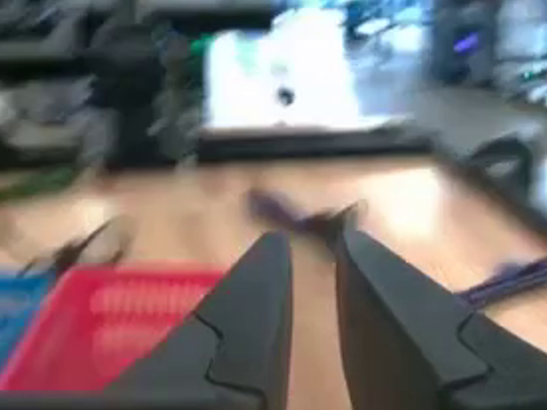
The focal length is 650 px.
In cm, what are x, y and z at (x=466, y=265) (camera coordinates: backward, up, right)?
(-54.8, -5.0, 16.1)

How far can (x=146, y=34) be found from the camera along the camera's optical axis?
0.710 m

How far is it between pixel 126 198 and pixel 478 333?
0.627 m

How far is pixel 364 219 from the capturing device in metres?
0.630

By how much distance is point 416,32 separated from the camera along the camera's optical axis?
516.8cm

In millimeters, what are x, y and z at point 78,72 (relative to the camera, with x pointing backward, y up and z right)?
(-1167, 245, -362)

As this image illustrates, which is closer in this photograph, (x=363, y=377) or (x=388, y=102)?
(x=363, y=377)

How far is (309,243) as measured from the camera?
0.577 metres

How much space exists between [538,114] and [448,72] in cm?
101.1

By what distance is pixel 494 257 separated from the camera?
0.560 metres

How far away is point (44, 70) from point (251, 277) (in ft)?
3.850

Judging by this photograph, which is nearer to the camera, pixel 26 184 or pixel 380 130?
pixel 26 184

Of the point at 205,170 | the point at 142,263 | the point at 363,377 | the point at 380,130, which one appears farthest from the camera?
the point at 380,130

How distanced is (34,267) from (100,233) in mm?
76

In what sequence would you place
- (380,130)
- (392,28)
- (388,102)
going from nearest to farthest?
(380,130), (388,102), (392,28)

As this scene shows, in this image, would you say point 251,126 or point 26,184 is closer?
point 26,184

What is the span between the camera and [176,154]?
0.747 m

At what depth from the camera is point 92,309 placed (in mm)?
411

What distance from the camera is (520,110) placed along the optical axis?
176.34 inches

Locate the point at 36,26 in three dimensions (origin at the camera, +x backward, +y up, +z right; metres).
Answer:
(-1.288, 0.368, -0.490)

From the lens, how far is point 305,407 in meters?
0.383

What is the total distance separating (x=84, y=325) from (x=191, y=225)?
0.693ft

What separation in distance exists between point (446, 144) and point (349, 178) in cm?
15.4
